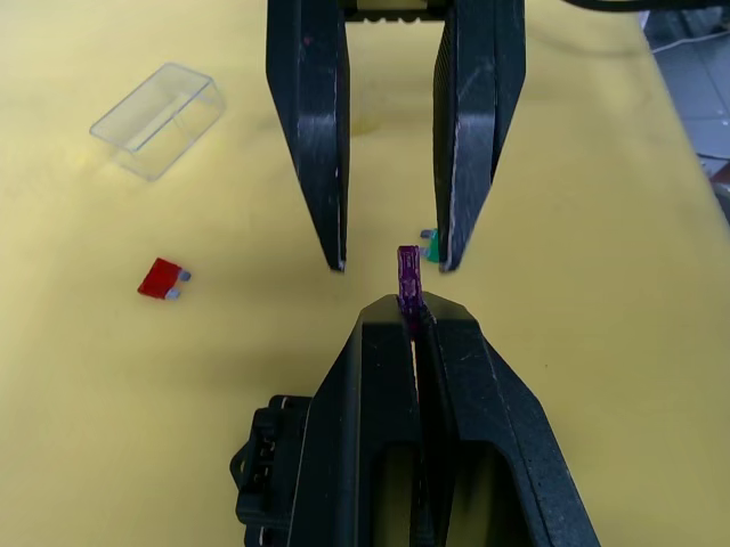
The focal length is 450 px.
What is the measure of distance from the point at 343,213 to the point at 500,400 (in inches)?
2.02

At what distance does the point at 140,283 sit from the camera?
0.214 m

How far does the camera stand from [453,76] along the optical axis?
8.9 cm

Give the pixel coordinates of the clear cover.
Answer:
(157,105)

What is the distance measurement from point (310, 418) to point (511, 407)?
30 millimetres

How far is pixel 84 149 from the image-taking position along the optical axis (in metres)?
0.266

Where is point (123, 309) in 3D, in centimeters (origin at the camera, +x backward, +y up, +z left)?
(-20.8, -2.0, 11.2)

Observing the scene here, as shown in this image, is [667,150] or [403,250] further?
[667,150]

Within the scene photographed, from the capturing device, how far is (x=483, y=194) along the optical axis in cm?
9.2

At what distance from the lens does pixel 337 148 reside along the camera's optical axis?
0.090 meters

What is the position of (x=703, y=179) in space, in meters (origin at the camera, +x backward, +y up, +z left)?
(-0.207, 0.042, -0.162)

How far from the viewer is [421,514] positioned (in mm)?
65

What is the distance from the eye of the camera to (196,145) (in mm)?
254

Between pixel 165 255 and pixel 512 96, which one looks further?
pixel 165 255

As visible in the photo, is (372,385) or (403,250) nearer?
(372,385)

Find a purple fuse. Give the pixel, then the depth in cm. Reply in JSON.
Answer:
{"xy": [406, 270], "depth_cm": 8.7}

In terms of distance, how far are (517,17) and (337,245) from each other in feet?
0.201

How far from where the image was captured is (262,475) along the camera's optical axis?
14.3cm

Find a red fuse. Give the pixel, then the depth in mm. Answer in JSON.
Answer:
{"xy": [164, 278], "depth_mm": 210}

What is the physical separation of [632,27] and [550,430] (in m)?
0.300
